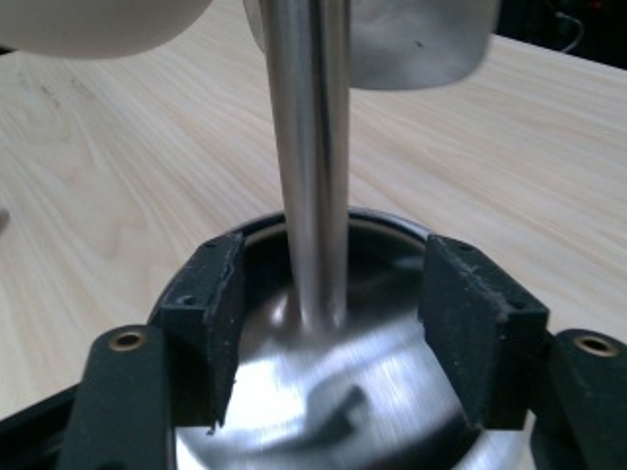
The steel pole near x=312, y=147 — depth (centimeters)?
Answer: Maybe 8.5 cm.
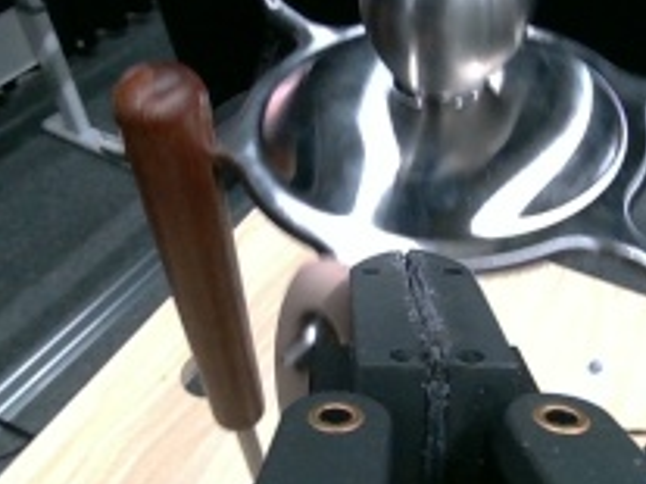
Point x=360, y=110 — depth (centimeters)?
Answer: Maybe 13.5 cm.
